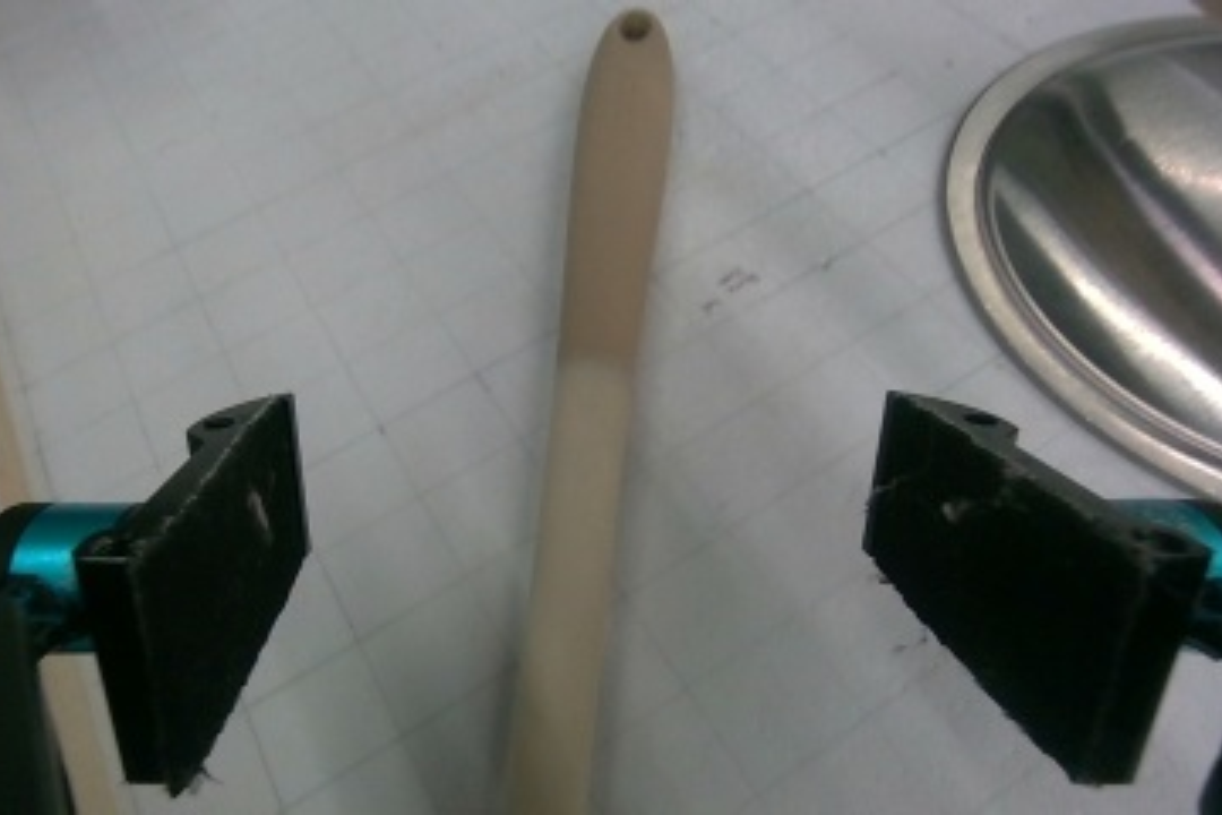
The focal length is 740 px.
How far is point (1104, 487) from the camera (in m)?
0.141
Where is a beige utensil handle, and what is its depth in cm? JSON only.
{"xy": [622, 151], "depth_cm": 18.7}
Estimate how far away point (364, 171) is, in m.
0.202
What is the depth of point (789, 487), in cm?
14.8
